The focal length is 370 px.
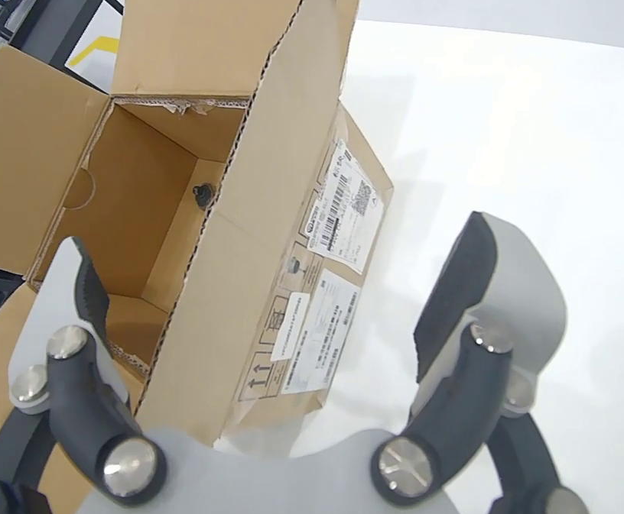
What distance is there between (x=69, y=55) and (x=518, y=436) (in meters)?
0.898

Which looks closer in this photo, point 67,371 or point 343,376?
point 67,371

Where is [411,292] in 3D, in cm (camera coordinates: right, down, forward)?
(9.1, 3.4, 35.9)

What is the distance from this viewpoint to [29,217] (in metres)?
0.362

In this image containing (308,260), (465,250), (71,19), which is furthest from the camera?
(71,19)

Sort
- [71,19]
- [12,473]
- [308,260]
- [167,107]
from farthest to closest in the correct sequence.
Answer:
[71,19], [167,107], [308,260], [12,473]

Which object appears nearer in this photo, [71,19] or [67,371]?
[67,371]

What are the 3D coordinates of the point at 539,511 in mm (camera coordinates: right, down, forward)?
(38, 43, 68)

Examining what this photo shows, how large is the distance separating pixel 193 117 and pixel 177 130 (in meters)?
0.072

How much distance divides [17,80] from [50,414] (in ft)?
1.386

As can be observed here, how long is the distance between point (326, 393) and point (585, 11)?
125.2 centimetres

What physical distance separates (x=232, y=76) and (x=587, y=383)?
1.185ft

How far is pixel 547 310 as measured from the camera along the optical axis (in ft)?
0.262

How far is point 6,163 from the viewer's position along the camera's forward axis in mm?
339

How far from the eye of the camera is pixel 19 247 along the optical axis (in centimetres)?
36.0

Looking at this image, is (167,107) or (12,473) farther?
(167,107)

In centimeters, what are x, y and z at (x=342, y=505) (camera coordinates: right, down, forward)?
(0.4, 3.7, 6.0)

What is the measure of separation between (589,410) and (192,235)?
0.438 metres

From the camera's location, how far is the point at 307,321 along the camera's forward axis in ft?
0.974

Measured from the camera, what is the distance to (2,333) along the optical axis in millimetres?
322

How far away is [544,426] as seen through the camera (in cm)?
29.8

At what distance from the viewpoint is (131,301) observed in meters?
0.470

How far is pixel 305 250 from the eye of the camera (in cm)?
25.8
